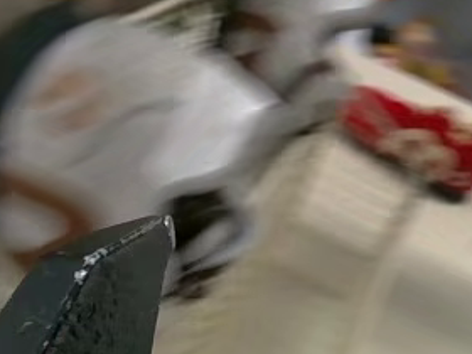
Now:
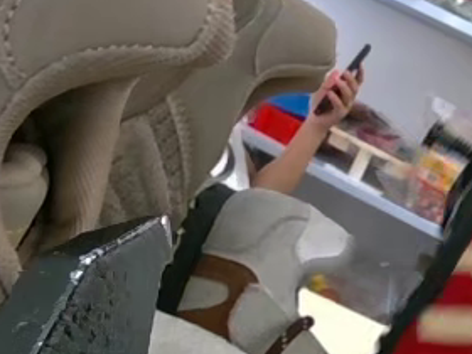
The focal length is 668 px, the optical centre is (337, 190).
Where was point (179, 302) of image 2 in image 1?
[220, 49]
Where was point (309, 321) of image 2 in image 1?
[326, 67]
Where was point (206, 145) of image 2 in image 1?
out of view
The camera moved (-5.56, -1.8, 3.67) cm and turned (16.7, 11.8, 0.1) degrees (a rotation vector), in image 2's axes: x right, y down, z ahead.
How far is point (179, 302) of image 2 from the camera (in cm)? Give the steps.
Match in image 1: (220, 49)
Lens distortion: small
Without the rotation = (220, 49) rotated by (-16.7, -11.8, -0.1) degrees = (73, 244)
Shift in x = 73 − 179 = -106 px
Pixels from centre = 73 − 337 = -264 px
Depth = (focal length × move right − pixels from centre × move ahead) ÷ shift = (668 × (-5.56) − (-264) × 3.67) ÷ (-106) = (-3714.08 − (-968.88)) ÷ (-106) = -2745.2 ÷ (-106) = 25.9 cm
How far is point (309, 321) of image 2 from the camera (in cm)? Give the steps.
Match in image 1: (326, 67)
Lens distortion: small
Without the rotation = (326, 67) rotated by (-16.7, -11.8, -0.1) degrees = (186, 264)
Shift in x = 186 − 309 = -123 px
Pixels from centre = 186 − 337 = -151 px
Depth = (focal length × move right − pixels from centre × move ahead) ÷ shift = (668 × (-5.56) − (-151) × 3.67) ÷ (-123) = (-3714.08 − (-554.17)) ÷ (-123) = -3159.91 ÷ (-123) = 25.7 cm
